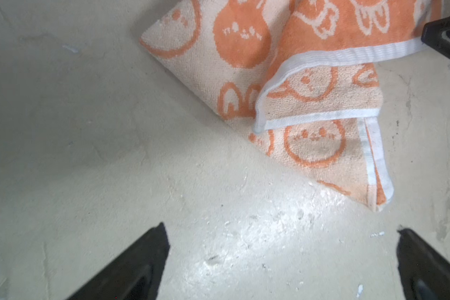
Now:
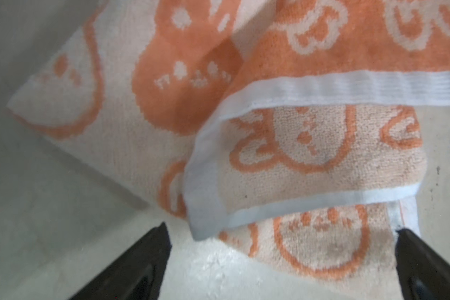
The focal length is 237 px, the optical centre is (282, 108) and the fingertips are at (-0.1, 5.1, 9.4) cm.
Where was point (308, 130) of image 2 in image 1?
[308, 76]
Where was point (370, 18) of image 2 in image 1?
[349, 15]
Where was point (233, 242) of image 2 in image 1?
[257, 142]
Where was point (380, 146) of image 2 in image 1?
[352, 86]
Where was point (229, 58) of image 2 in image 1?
[260, 25]
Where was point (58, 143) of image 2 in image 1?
[167, 60]
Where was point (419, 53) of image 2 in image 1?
[369, 37]
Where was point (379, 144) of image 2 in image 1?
[352, 85]
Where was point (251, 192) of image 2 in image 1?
[272, 111]
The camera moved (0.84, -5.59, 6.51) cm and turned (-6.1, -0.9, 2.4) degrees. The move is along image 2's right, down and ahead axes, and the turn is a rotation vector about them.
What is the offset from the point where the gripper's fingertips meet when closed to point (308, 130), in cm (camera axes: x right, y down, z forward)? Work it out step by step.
Match in image 1: (308, 76)
Lens distortion: small
Without the rotation = (308, 76) rotated by (6.1, 0.9, -2.4) degrees = (310, 49)
Parallax in y = 49 - 130 = -81 px
Pixels from centre = 49 - 108 = -59 px
Depth = (focal length × move down - pixels from centre × move ahead) / parallax = (237 × (-5.59) - (-59) × 6.51) / (-81) = (-1324.83 - (-384.09)) / (-81) = -940.74 / (-81) = 11.6 cm
Right of the camera = (x - centre x) × depth / focal length = (308 - 282) × 11.6 / 237 = 1.3 cm
Down from the camera = (y - centre y) × depth / focal length = (130 - 108) × 11.6 / 237 = 1.1 cm
Offset = (right, down, depth) - fingertips = (1.3, 1.1, 11.6) - (-0.1, 5.1, 9.4) = (1.4, -4.0, 2.2) cm
Between the fingers? no
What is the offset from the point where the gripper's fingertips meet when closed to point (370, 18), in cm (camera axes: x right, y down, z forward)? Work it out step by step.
Match in image 1: (349, 15)
Lens distortion: small, but non-square pixels can throw off triangulation
Depth by eye ≈ 10.8 cm
Right of the camera ≈ 4.0 cm
Down from the camera ≈ -3.9 cm
Offset = (right, down, depth) - fingertips = (4.0, -3.9, 10.8) - (-0.1, 5.1, 9.4) = (4.1, -9.0, 1.4) cm
Between the fingers? no
